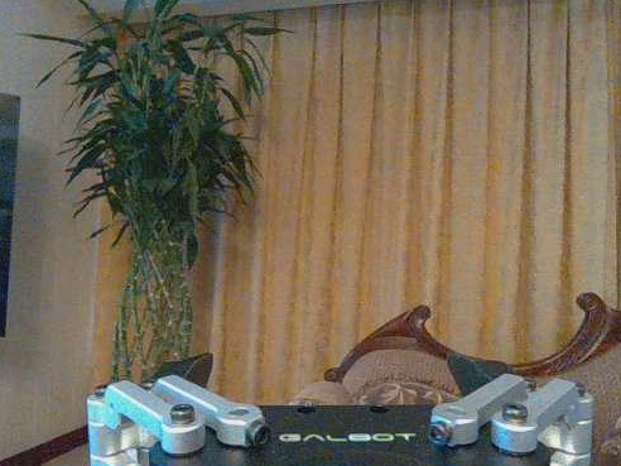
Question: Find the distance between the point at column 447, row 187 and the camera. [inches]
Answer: 91 in

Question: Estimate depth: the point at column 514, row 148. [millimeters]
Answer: 2257 mm

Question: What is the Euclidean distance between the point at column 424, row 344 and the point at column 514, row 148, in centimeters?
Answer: 105 cm

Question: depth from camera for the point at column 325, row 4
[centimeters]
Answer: 249 cm

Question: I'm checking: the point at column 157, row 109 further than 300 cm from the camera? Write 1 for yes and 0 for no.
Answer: 0

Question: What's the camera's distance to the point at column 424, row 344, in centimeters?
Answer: 178 cm

